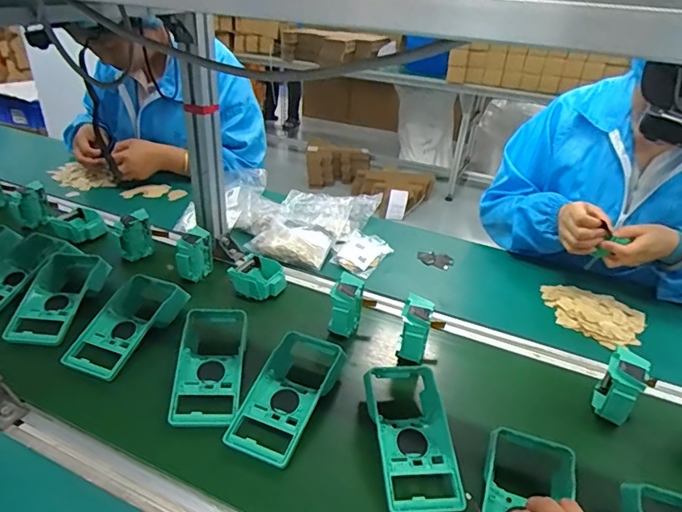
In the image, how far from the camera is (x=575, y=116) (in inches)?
36.72

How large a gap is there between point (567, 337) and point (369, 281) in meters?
0.329

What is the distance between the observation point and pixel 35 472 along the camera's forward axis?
0.483 m

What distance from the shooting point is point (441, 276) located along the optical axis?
908 millimetres

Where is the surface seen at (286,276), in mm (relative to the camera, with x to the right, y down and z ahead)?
(-95, 37, 827)

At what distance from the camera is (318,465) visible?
0.521 m

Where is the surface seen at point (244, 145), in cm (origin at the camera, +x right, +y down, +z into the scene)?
(-23.8, -26.3, 120.9)

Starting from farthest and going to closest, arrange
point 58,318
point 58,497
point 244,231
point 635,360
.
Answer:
point 244,231 → point 58,318 → point 635,360 → point 58,497

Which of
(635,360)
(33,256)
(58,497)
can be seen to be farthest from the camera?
(33,256)

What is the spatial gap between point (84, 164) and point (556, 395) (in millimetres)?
1149

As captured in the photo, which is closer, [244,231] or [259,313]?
[259,313]

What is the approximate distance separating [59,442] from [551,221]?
0.850 m

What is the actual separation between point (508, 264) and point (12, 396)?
33.17 inches

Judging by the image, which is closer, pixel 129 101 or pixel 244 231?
pixel 244 231

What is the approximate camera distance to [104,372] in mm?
612

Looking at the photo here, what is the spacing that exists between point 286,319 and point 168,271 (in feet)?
0.886

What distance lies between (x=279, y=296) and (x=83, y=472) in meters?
0.401

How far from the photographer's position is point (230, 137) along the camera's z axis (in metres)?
1.200

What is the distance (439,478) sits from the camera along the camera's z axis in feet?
1.664

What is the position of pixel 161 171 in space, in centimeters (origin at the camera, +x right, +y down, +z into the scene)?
(-43.3, -19.8, 117.8)

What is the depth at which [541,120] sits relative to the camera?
1.015 m

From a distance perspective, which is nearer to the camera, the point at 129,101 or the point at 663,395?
the point at 663,395

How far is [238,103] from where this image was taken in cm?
118.7
